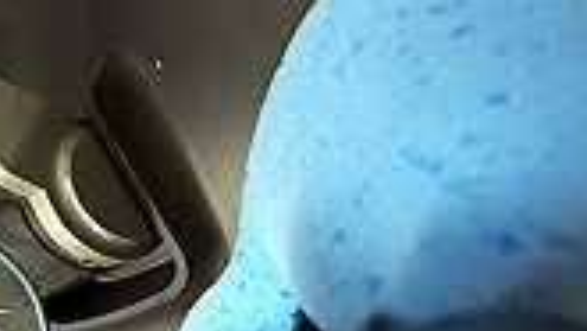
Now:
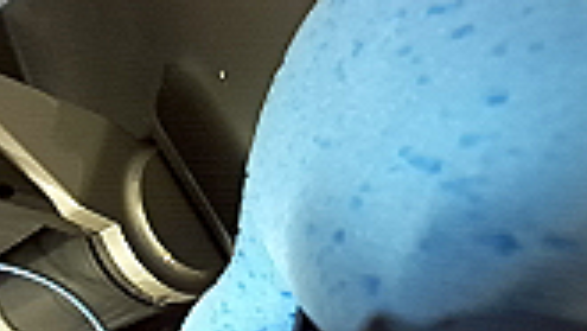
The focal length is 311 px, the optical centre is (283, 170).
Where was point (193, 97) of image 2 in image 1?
[132, 86]
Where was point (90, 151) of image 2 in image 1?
[23, 128]
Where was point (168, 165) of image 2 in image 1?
[103, 146]
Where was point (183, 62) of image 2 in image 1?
[125, 53]
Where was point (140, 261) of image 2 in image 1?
[65, 225]
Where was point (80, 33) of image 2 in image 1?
[33, 20]
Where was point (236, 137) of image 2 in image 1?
[171, 123]
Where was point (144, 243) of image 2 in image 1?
[70, 211]
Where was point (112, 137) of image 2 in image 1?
[47, 117]
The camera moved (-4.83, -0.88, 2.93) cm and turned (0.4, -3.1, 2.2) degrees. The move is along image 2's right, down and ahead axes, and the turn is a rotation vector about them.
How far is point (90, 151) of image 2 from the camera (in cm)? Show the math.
Same point in image 1: (23, 128)
Lens distortion: small
Without the rotation = (23, 128) rotated by (-0.4, 3.1, -2.2) degrees = (49, 141)
Shift in x = 49 - 90 = -41 px
Pixels from centre = 49 - 283 = -234 px
Depth = (focal length · move right - pixels from centre · move ahead) / shift = (311 · (-4.83) - (-234) · 2.93) / (-41) = (-1502.13 - (-685.62)) / (-41) = -816.51 / (-41) = 19.9 cm
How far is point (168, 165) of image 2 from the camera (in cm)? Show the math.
Same point in image 1: (103, 146)
Lens distortion: small
Without the rotation = (103, 146) rotated by (-0.4, 3.1, -2.2) degrees = (124, 155)
Shift in x = 124 - 168 = -44 px
Pixels from centre = 124 - 283 = -159 px
Depth = (focal length · move right - pixels from centre · move ahead) / shift = (311 · (-4.83) - (-159) · 2.93) / (-44) = (-1502.13 - (-465.87)) / (-44) = -1036.26 / (-44) = 23.6 cm
